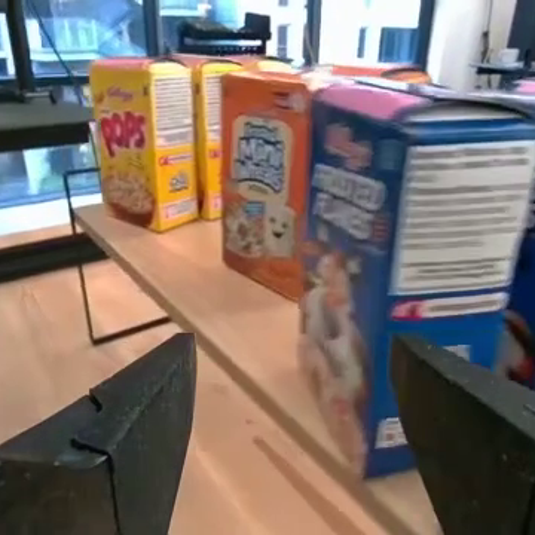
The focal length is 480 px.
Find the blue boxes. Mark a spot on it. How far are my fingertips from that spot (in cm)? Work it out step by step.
Where the fingertips would meet: at (299, 349), depth ≈ 10.9 cm
Blue boxes: at (421, 268), depth ≈ 13.4 cm
Ahead = object depth - fingertip depth = 13.4 - 10.9 = 2.5 cm
Right of the fingertips ≈ 3.6 cm
Down from the fingertips ≈ -1.8 cm
Distance = sqrt(ahead^2 + right^2 + down^2) = sqrt(2.5^2 + 3.6^2 + (-1.8)^2) = 4.7 cm
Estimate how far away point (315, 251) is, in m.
0.184
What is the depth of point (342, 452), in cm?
18.2
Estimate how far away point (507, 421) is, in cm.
6.5
